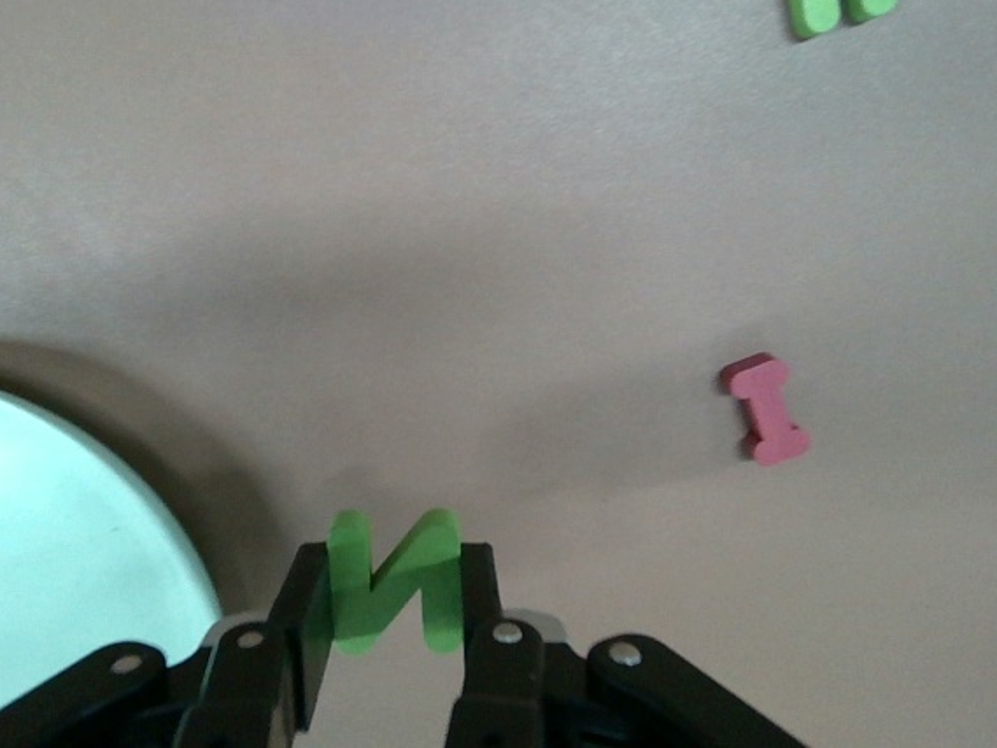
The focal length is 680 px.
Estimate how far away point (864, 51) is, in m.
0.184
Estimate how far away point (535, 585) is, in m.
0.228
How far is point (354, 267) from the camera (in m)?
0.205
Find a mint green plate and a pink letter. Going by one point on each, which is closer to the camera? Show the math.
Mint green plate: pixel (28, 554), depth ≈ 23.1 cm
Pink letter: pixel (757, 379), depth ≈ 19.9 cm
Compare the depths: 19.9 < 23.1
Closer to the camera: pink letter
